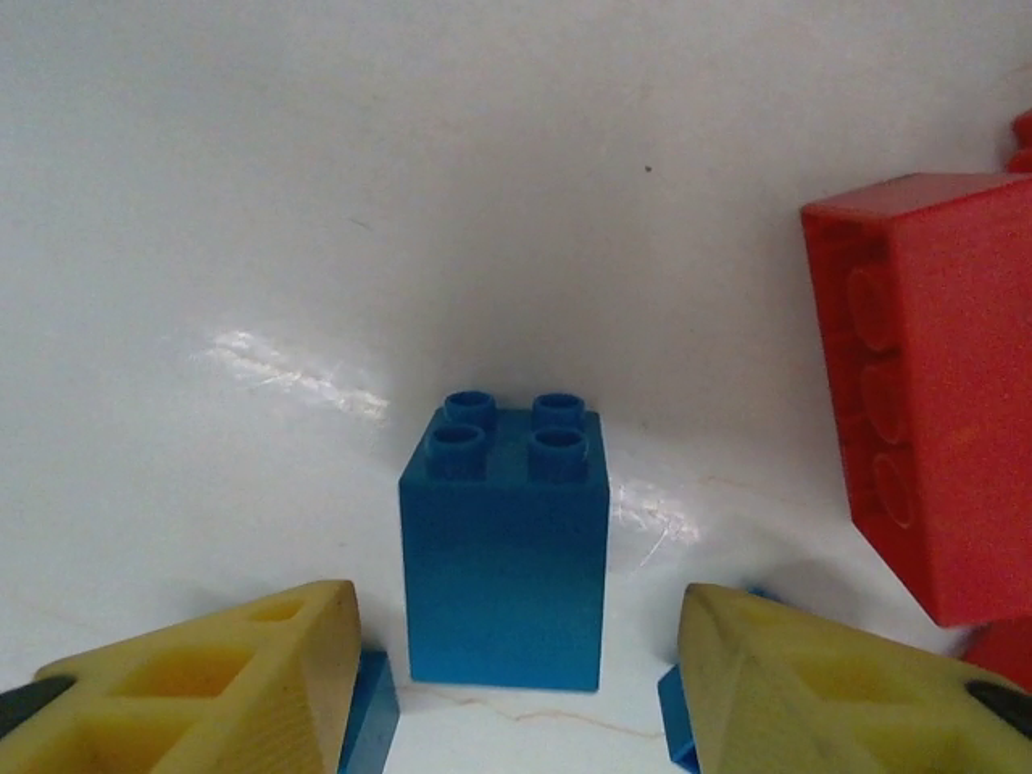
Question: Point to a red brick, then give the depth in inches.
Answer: (936, 403), 3.3 inches

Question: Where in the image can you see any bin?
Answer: no bin in this image

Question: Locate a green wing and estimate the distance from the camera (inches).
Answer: no green wing in view

